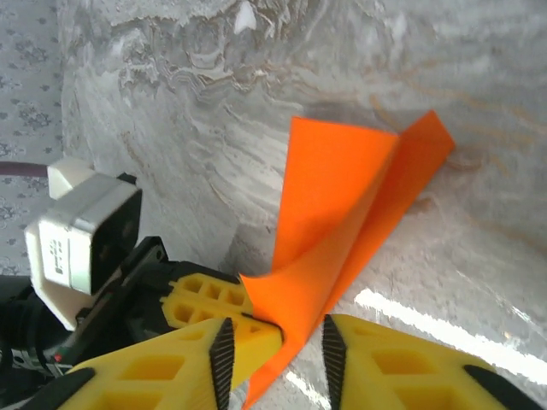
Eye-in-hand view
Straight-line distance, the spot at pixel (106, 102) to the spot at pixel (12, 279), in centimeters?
25.5 centimeters or so.

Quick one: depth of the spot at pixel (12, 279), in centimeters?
Approximately 21.6 centimeters.

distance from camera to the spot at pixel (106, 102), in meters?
The spot at pixel (106, 102) sits about 0.400 meters away.

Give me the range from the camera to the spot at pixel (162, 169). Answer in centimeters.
29.8 centimeters from the camera.

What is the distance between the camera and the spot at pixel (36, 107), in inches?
Its depth is about 24.2 inches.

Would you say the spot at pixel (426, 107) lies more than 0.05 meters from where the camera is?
yes

